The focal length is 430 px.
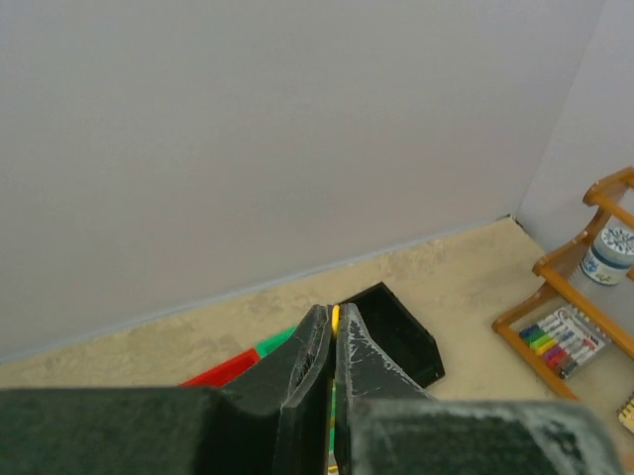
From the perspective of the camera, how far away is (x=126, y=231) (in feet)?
2.15

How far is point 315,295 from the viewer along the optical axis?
2.681ft

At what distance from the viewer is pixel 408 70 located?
62.2 centimetres

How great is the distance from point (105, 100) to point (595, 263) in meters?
0.71

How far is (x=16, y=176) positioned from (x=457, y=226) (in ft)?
2.57

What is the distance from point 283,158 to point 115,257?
299mm

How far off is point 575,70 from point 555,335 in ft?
1.58

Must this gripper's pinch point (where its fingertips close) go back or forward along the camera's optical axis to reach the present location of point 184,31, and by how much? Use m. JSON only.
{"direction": "forward", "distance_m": 0.346}

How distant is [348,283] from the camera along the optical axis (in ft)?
2.74

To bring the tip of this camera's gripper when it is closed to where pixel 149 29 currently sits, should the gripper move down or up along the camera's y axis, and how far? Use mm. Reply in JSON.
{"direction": "up", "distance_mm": 253}

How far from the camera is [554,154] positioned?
847mm

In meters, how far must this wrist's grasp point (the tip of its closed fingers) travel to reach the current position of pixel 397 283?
0.70

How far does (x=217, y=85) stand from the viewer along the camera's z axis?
1.801 feet

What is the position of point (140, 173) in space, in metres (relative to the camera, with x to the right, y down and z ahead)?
(-0.236, -0.086, 0.597)

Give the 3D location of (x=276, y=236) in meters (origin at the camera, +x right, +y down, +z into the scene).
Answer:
(-0.069, -0.002, 0.765)

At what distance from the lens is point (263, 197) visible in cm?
69.6

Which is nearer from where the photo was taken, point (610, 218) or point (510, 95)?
point (610, 218)

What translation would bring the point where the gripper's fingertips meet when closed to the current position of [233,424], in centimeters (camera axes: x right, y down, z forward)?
(-1.5, -0.9, -10.9)

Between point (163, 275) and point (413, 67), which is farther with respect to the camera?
point (163, 275)

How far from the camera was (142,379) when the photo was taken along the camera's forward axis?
27.91 inches

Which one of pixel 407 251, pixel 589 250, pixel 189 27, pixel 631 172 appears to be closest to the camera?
pixel 189 27

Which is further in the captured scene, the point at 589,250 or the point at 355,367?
the point at 589,250

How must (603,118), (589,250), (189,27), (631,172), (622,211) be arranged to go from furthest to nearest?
1. (603,118)
2. (589,250)
3. (631,172)
4. (622,211)
5. (189,27)

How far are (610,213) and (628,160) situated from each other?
0.780 feet

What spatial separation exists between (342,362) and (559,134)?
908mm

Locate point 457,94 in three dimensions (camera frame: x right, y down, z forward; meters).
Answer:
(0.232, -0.236, 0.683)

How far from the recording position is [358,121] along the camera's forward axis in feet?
2.15
